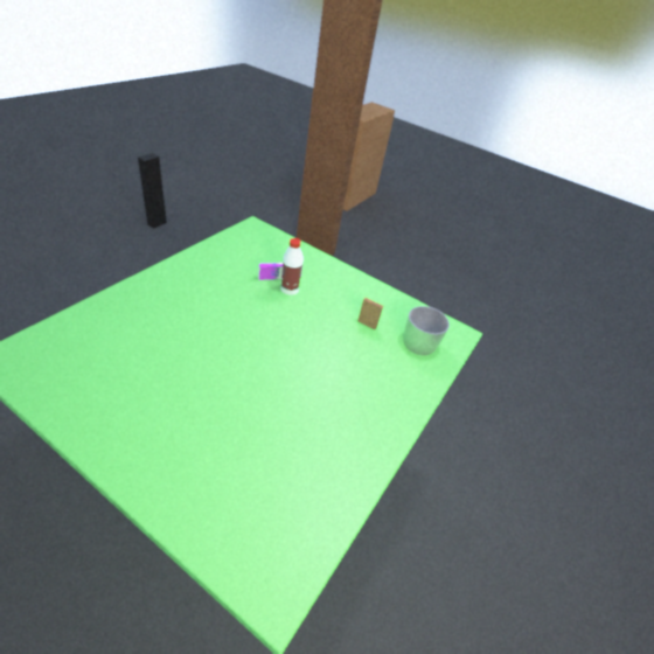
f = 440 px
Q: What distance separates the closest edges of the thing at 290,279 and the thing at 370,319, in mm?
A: 191
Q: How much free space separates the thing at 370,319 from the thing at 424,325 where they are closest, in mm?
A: 66
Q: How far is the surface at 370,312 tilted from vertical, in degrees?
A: 0
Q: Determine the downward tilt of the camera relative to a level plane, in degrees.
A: 42
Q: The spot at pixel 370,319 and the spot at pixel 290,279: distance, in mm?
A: 243
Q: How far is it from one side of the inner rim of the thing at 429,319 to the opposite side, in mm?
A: 96
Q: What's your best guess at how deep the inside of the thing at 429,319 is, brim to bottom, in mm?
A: 84
